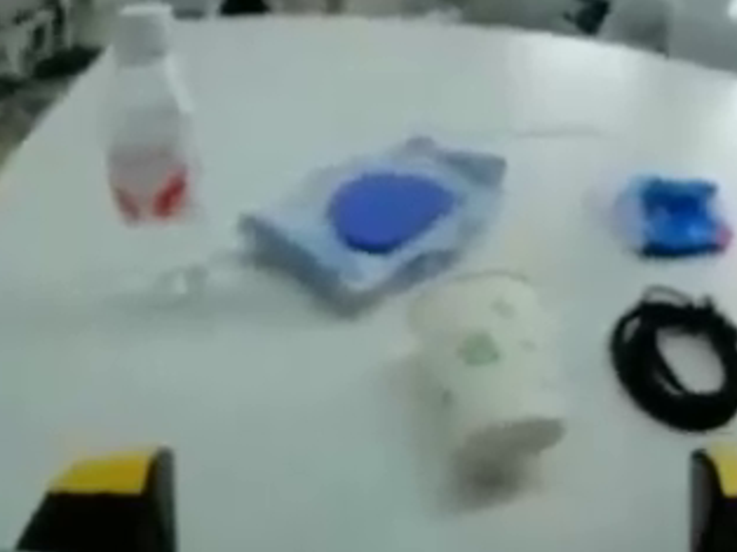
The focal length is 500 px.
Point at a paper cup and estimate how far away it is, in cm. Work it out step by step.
Position in the image: (482, 327)
Edge pixels: (465, 276), (523, 457)
Apparent size = √((523 - 465)² + (457 - 276)²) = 190 px
True size ≈ 9.3 cm
Depth = focal length · true size / apparent size = 500 · 9.3 / 190 = 24.5 cm
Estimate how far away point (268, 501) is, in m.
0.20
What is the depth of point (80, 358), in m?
0.23
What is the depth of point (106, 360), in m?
0.24
